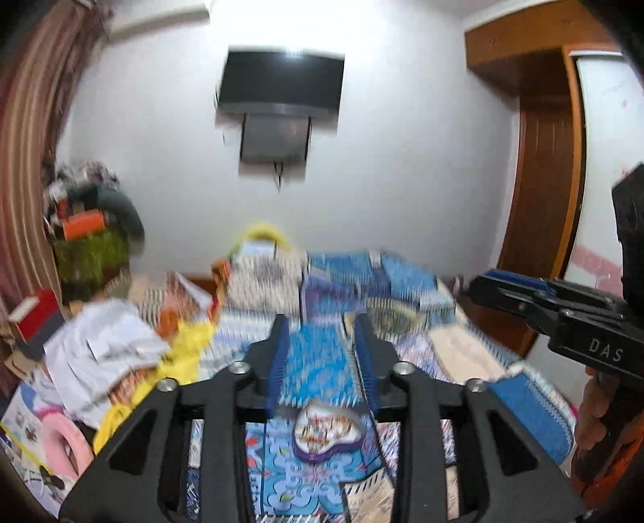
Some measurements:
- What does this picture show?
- A gripper with two dark jaws is held over a patchwork-covered bed scattered with clothes and other items in a bedroom.
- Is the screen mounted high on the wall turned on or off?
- It looks off.
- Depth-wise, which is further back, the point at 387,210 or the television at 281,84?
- the point at 387,210
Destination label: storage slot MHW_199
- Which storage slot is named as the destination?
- The destination is storage slot MHW_199.
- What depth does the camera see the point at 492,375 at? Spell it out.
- thirty-seven centimetres
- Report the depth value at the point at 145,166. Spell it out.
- one hundred twenty-three centimetres
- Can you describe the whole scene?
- This is a cluttered bedroom with a colourful, mostly blue patchwork cover spread over the bed and piles of clothes on the left. A black screen hangs on the white wall, with a striped curtain to the left and brown wood framing to the right. Black gripper jaws fill the foreground, and a hand is visible at the right edge.
